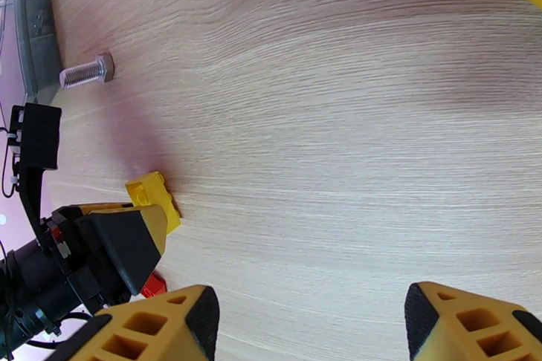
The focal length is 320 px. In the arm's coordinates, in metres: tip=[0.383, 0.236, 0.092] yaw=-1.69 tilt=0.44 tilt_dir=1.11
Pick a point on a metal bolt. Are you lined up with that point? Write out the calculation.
Metal bolt: at (97, 70)
Going straight down, the gripper lands at: (374, 192)
Offset right in the image ≈ -0.219 m
Offset up in the image ≈ 0.068 m
Image right, in the arm's axes = (cos(yaw), sin(yaw)) = (cos(-1.69), sin(-1.69)) = (-0.119, -0.993)
Image up, in the arm's axes = (-sin(yaw), cos(yaw)) = (0.993, -0.119)
Move = offset right · image right + offset up · image up = -0.219 · (-0.119, -0.993) + 0.068 · (0.993, -0.119) = (0.094, 0.209) m
New position = tip + move = (0.383, 0.236) + (0.094, 0.209) = (0.477, 0.445) m
Length of the move = √(0.094² + 0.209²) = 0.229 m
Lined up (within 0.02 m)? 0.229 ≥ 0.02, so no
